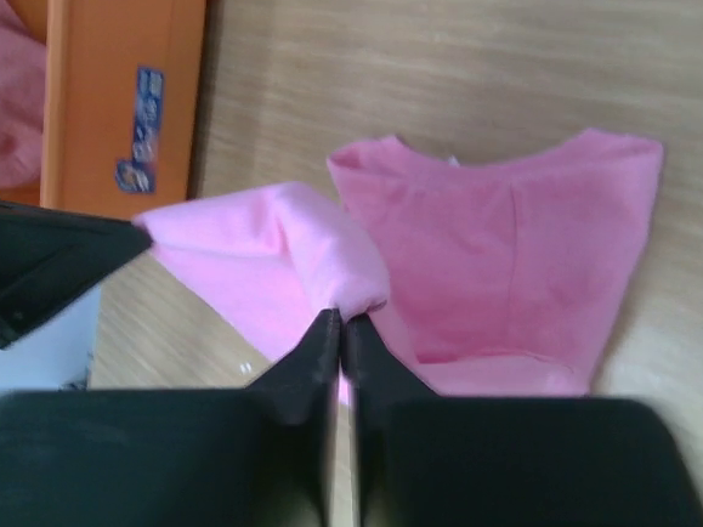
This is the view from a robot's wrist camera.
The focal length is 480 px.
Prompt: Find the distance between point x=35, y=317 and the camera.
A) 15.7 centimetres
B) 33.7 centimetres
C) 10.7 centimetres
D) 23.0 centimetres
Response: D)

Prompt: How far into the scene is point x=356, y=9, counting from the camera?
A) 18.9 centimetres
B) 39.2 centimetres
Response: B)

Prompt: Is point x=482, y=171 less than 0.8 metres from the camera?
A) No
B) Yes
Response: B)

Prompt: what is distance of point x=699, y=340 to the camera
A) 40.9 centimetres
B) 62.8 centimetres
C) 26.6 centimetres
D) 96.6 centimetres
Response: C)

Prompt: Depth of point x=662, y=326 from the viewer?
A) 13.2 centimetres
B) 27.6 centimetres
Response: B)

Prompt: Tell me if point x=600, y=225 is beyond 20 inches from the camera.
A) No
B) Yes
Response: A)

